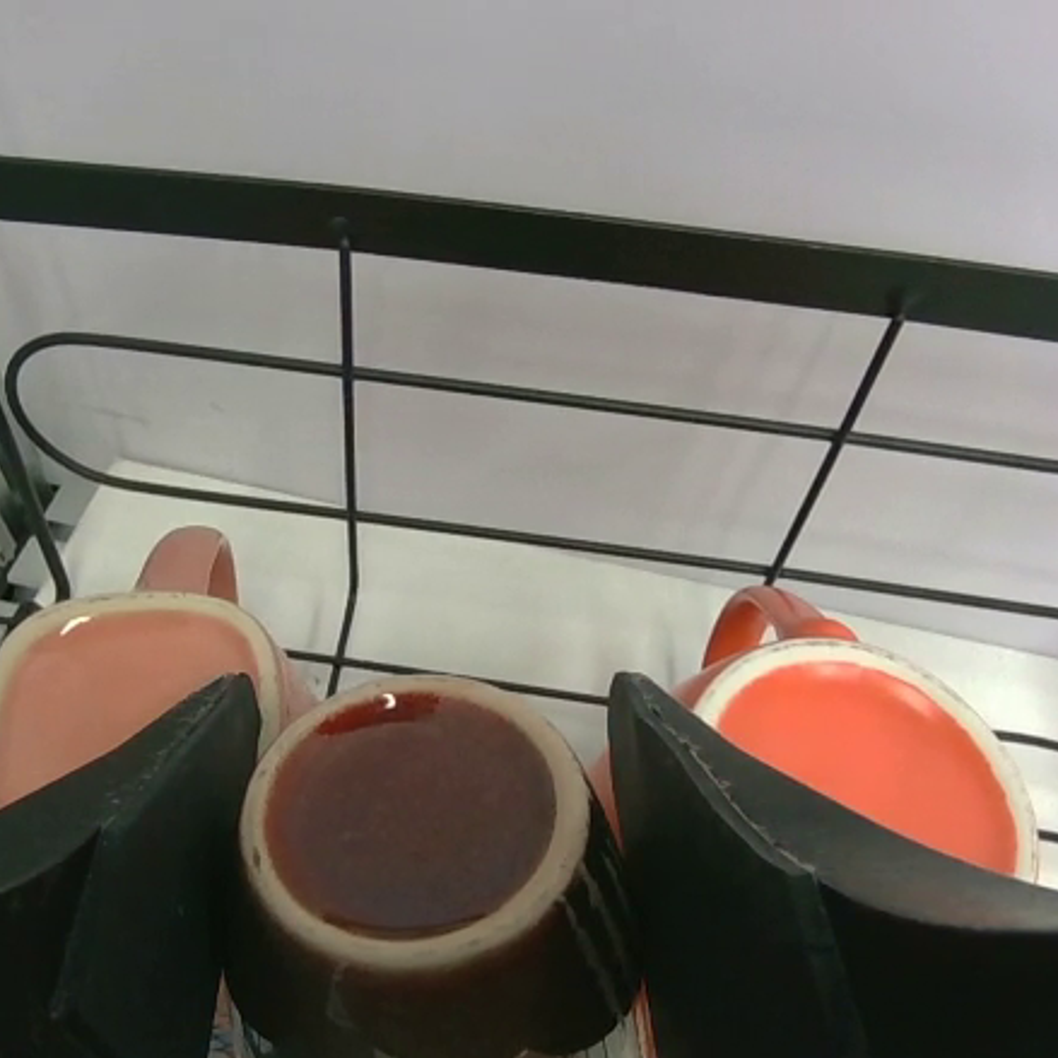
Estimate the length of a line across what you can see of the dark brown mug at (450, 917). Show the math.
Actual size ≈ 4.5 cm
Endpoints: (234, 917), (630, 917)
Size in the image = 630 - 234 = 396 px
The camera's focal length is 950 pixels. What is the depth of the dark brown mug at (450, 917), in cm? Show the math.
Depth = focal length × actual size / size in the image = 950 × 4.5 / 396 = 10.8 cm
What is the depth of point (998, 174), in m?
0.20
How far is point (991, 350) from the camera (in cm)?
22.1
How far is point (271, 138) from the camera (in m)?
0.23
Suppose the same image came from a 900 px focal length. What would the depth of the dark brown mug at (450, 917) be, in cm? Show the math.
Depth = focal length × actual size / size in the image = 900 × 4.5 / 396 = 10.2 cm
